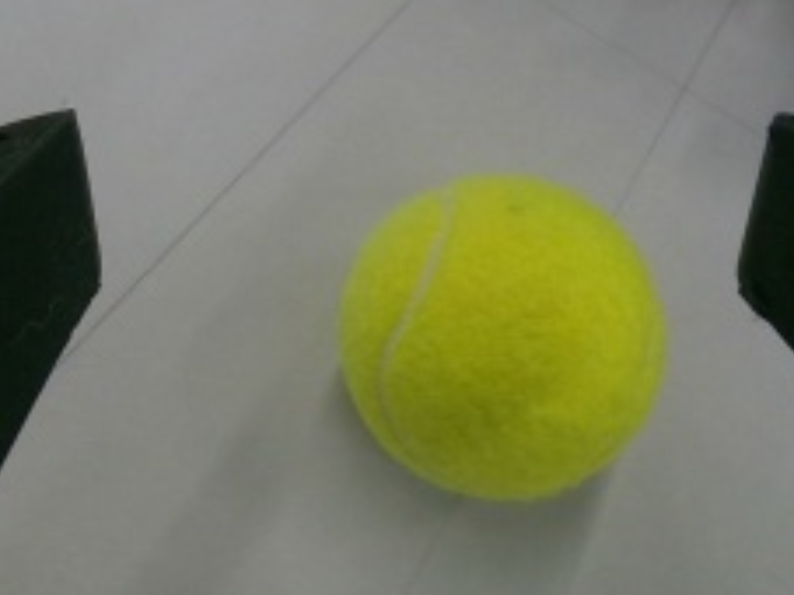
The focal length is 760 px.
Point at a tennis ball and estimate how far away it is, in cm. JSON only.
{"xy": [501, 313], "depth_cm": 13.2}
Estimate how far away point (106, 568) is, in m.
0.155
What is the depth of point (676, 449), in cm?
19.4
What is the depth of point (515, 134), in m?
0.236
